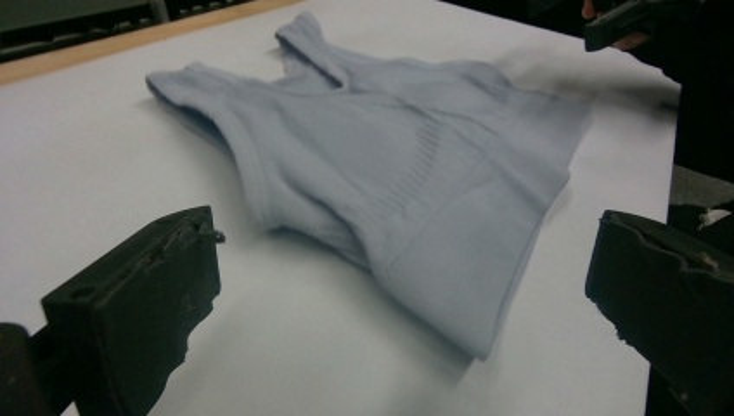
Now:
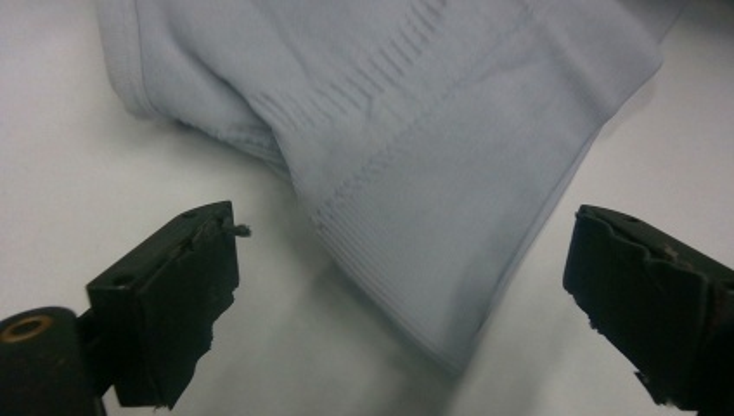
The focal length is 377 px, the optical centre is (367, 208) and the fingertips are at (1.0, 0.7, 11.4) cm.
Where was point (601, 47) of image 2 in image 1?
[531, 169]
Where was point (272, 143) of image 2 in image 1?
[349, 235]
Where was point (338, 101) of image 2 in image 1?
[385, 209]
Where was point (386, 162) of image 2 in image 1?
[420, 240]
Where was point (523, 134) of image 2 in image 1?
[496, 222]
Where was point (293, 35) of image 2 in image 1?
[350, 174]
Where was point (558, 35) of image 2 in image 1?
[505, 164]
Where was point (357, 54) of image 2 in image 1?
[390, 183]
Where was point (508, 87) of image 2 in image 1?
[481, 196]
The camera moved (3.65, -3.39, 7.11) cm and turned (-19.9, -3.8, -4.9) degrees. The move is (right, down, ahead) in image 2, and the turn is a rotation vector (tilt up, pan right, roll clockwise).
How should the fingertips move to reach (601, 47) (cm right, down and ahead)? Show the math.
In image 1: (531, 169)
Lens distortion: small
With the camera's turn undone = (531, 169) rotated by (19.9, 3.8, 4.9) degrees = (589, 40)
Disparity in x = 589 − 601 = -12 px
Pixels from centre = 589 − 367 = 222 px
Depth = (focal length × move right − pixels from centre × move ahead) ÷ disparity = (377 × 3.65 − 222 × 7.11) ÷ (-12) = (1376.05 − 1578.42) ÷ (-12) = -202.37 ÷ (-12) = 16.9 cm
Right of the camera ≈ 10.6 cm
Down from the camera ≈ -7.3 cm
Offset = (right, down, depth) − fingertips = (10.6, -7.3, 16.9) − (1.0, 0.7, 11.4) = (9.6, -8.0, 5.5) cm
If I closed now, would that point be between the fingertips? no
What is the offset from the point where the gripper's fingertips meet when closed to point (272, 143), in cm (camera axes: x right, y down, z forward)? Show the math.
In image 1: (349, 235)
Lens distortion: small
With the camera's turn undone = (349, 235) rotated by (19.9, 3.8, 4.9) degrees = (378, 101)
Disparity in x = 378 − 272 = 106 px
Pixels from centre = 378 − 367 = 11 px
Depth = (focal length × move right − pixels from centre × move ahead) ÷ disparity = (377 × 3.65 − 11 × 7.11) ÷ 106 = (1376.05 − 78.21) ÷ 106 = 1297.84 ÷ 106 = 12.2 cm
Right of the camera = (x − centre x) × depth ÷ focal length = (272 − 367) × 12.2 ÷ 377 = -3.1 cm
Down from the camera = (y − centre y) × depth ÷ focal length = (143 − 208) × 12.2 ÷ 377 = -2.1 cm
Offset = (right, down, depth) − fingertips = (-3.1, -2.1, 12.2) − (1.0, 0.7, 11.4) = (-4.1, -2.8, 0.8) cm
If I closed now, would that point be between the fingertips? no
